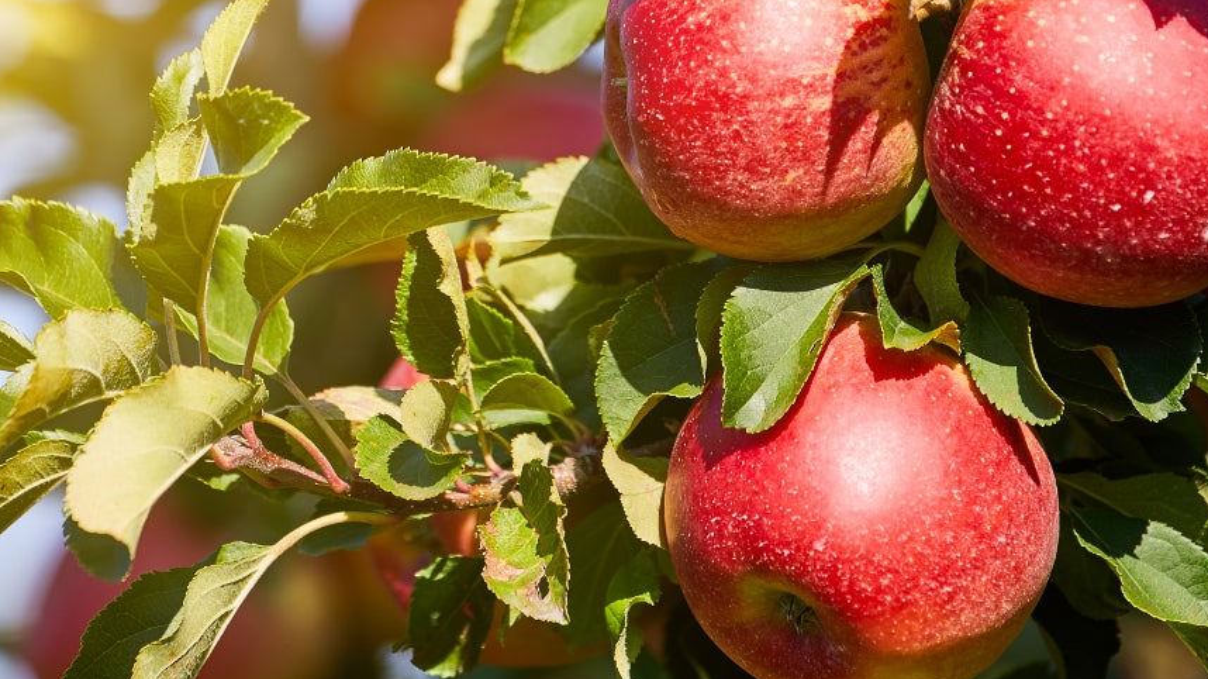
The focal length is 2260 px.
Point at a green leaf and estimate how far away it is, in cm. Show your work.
Position in the image: (375, 213)
Edge pixels: (245, 264), (504, 171)
Span in pixels = √((504 − 245)² + (264 − 171)²) = 275 px
True span ≈ 5.5 cm
Depth = focal length × true span ÷ span in pixels = 2260 × 5.5 ÷ 275 = 45.2 cm
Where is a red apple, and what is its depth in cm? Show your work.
Position in the image: (862, 527)
Edge pixels: (670, 558), (1056, 499)
Span in pixels = √((1056 − 670)² + (558 − 499)²) = 390 px
True span ≈ 7.9 cm
Depth = focal length × true span ÷ span in pixels = 2260 × 7.9 ÷ 390 = 45.8 cm
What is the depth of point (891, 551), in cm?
44.9
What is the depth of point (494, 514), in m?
0.47
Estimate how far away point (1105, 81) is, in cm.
43.6
